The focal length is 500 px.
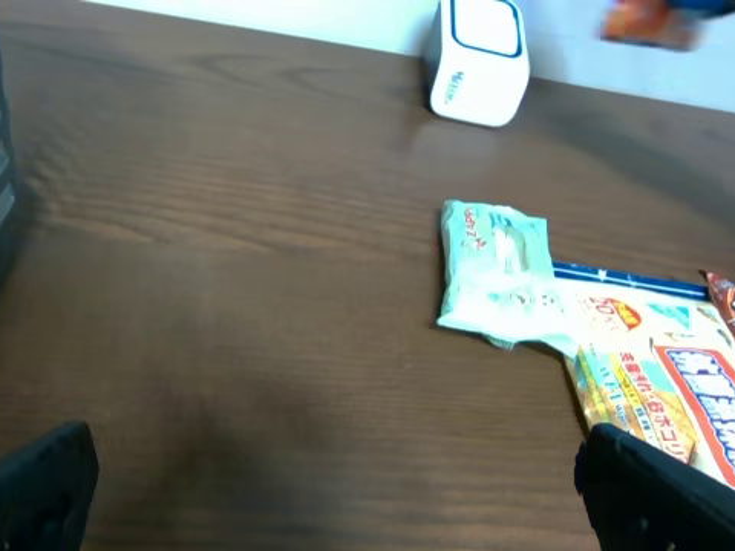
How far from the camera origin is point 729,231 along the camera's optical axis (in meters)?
0.49

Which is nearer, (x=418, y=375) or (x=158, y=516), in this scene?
(x=158, y=516)

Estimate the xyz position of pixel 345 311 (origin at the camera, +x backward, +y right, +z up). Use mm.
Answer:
(-297, -14, -22)

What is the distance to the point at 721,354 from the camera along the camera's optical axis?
0.30m

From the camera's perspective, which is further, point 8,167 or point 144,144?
point 144,144

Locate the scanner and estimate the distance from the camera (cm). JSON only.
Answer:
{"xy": [480, 61], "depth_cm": 46.0}

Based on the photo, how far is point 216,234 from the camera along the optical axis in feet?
1.02

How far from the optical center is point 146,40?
0.46m

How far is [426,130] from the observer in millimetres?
473

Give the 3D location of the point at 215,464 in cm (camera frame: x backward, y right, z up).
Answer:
(-21.7, -6.8, -8.5)

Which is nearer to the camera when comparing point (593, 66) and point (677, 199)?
point (677, 199)

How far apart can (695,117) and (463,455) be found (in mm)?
653

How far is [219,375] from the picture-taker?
0.25 metres

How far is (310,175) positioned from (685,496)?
0.34 metres

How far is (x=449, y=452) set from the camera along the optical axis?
25.3 cm

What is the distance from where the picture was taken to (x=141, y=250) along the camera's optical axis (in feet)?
0.94

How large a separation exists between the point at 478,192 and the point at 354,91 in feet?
0.56

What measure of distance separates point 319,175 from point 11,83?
248mm
